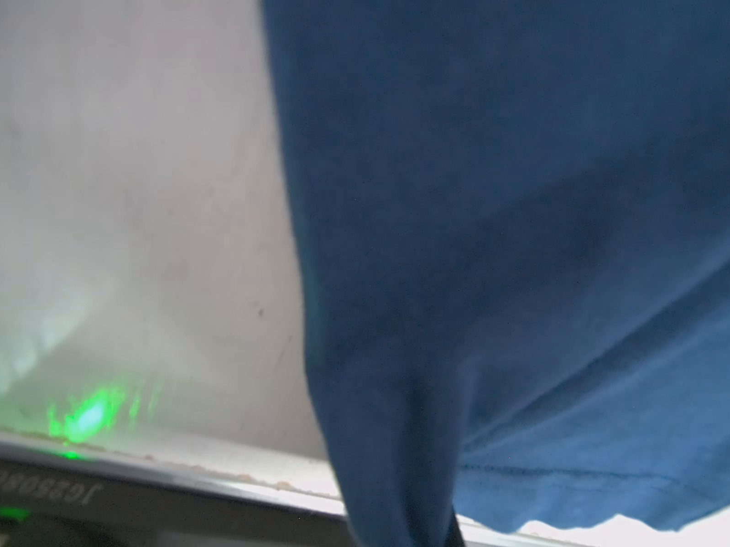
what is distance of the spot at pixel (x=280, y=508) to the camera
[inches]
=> ~3.9 in
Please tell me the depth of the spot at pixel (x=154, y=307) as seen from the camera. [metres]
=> ~0.070 m
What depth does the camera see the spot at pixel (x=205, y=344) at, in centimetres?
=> ~7.8 cm
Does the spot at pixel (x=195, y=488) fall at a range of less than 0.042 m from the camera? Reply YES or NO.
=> NO
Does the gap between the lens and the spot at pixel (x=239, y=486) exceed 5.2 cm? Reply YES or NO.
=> YES
